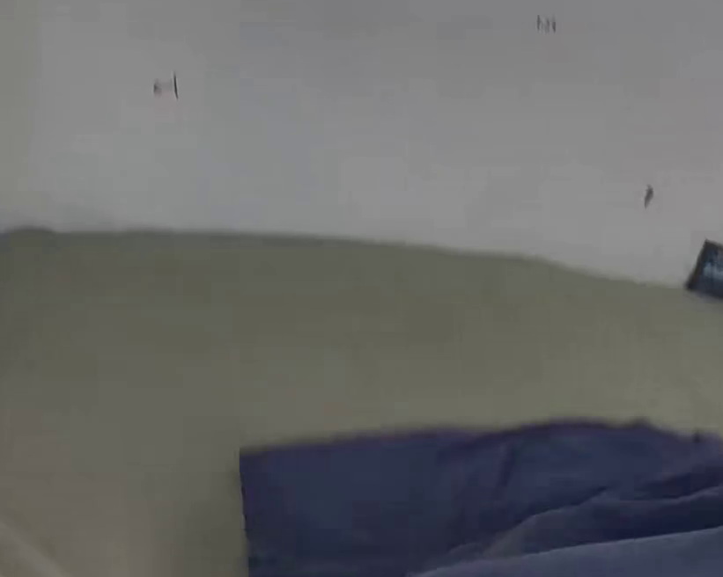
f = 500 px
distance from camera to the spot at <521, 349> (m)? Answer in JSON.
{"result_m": 0.681}
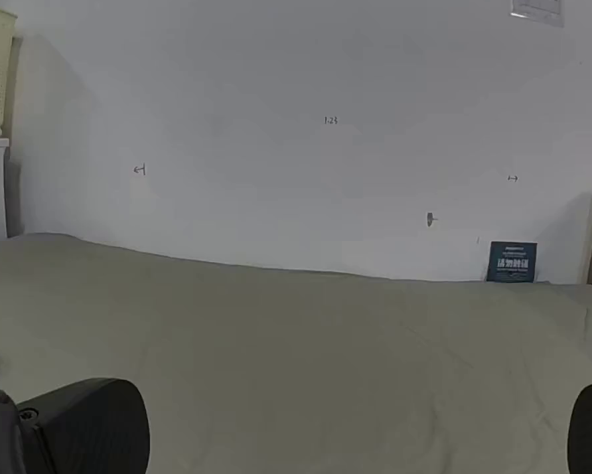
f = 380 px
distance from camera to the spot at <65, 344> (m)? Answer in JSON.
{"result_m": 0.596}
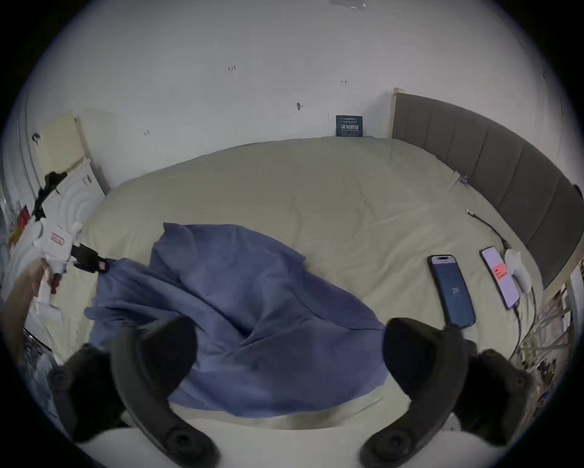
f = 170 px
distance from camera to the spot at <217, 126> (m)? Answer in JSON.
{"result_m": 0.818}
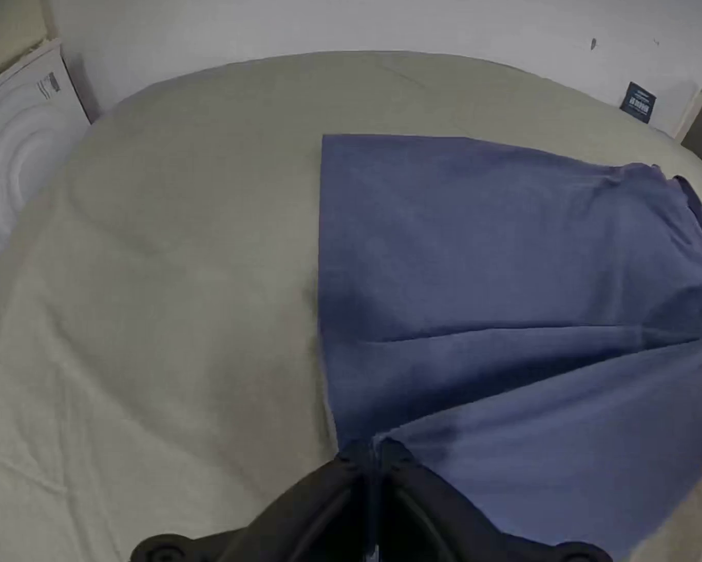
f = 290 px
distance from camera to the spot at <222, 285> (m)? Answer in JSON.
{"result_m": 0.179}
